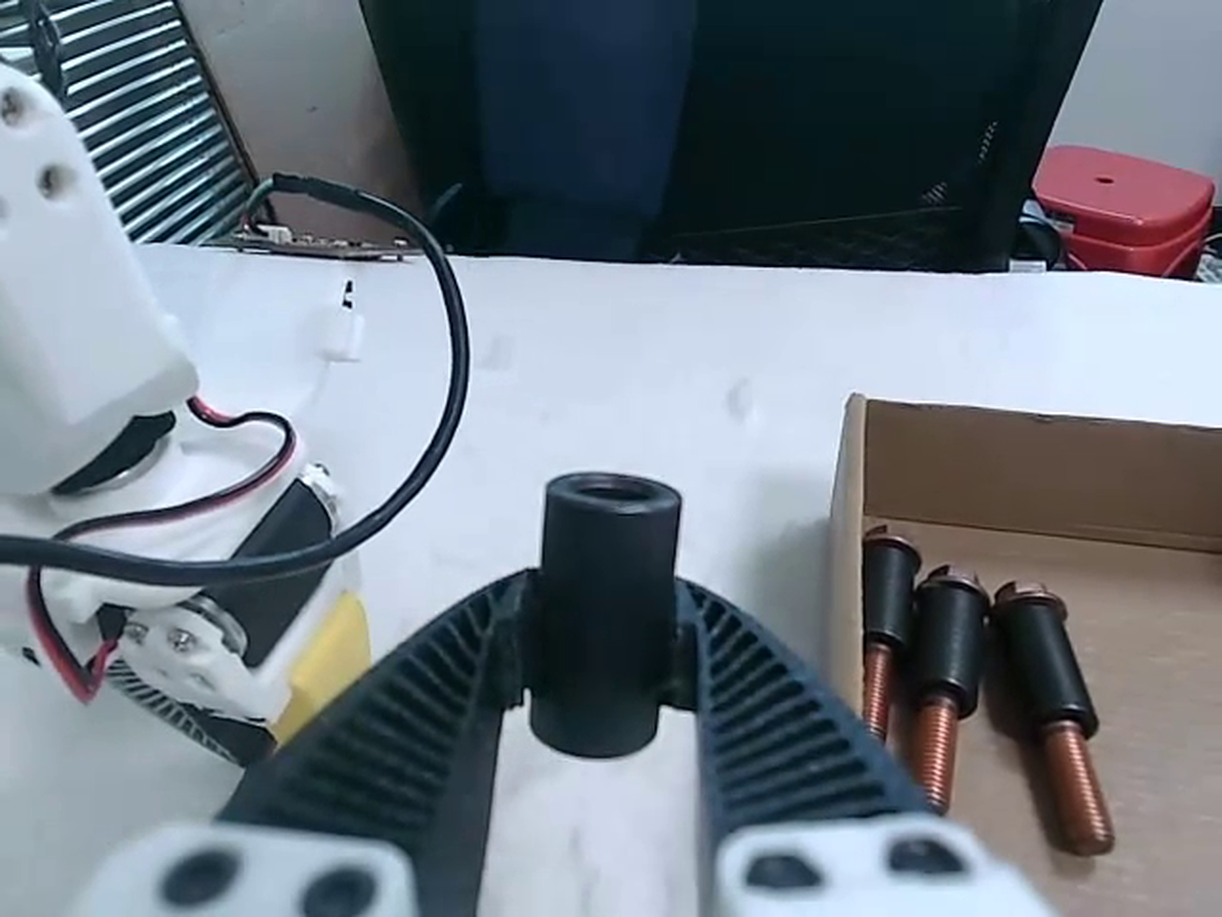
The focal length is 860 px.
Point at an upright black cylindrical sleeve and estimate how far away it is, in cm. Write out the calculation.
Pixel: (608, 554)
Opposite edges: (535, 611), (676, 621)
Size in the image = √((676 - 535)² + (621 - 611)²) = 141 px
True size ≈ 2.1 cm
Distance = focal length · true size / size in the image = 860 · 2.1 / 141 = 12.8 cm
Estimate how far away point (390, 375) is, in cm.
37.6
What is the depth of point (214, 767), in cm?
23.1
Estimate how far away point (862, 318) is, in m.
0.395
